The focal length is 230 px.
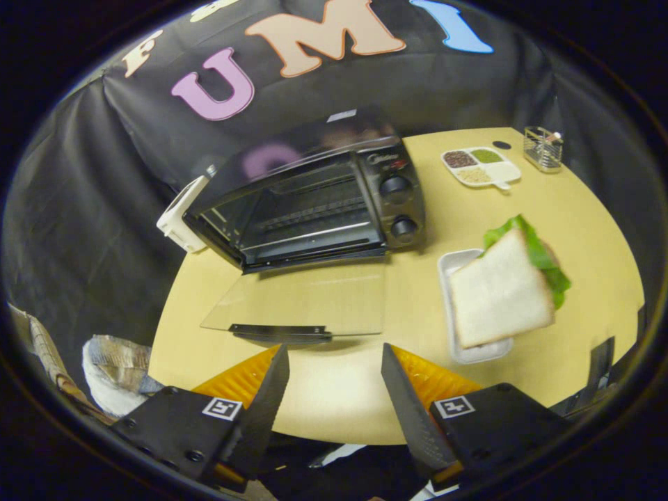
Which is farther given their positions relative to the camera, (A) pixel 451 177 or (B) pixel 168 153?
(B) pixel 168 153

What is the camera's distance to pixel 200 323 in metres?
0.405

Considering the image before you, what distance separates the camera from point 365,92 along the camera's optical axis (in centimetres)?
48.3

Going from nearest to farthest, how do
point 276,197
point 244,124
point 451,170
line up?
point 451,170 < point 276,197 < point 244,124

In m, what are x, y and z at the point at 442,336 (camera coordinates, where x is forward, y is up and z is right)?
(0.233, -0.117, 0.130)

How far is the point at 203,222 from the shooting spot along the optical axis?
31.6 centimetres

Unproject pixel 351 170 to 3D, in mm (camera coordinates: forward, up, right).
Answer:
(232, 100, 19)

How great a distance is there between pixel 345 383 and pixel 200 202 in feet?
1.139

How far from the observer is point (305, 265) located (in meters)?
0.371

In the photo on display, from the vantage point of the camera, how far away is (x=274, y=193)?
0.507 m

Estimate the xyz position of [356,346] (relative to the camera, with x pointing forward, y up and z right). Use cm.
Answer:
(26.8, -14.2, 2.8)

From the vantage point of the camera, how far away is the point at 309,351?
28.5 cm

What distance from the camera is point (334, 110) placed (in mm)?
551

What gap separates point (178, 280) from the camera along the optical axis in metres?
0.570

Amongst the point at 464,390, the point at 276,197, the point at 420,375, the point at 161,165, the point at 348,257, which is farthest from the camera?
the point at 161,165

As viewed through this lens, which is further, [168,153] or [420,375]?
[168,153]

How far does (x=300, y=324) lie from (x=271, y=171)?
0.808 ft

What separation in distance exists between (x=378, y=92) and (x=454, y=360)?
0.707 metres

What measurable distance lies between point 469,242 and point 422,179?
0.210 m

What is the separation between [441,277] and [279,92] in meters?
0.687

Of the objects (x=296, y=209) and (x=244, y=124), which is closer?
(x=296, y=209)

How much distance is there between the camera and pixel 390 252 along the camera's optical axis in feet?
1.171

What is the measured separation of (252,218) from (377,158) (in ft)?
0.971
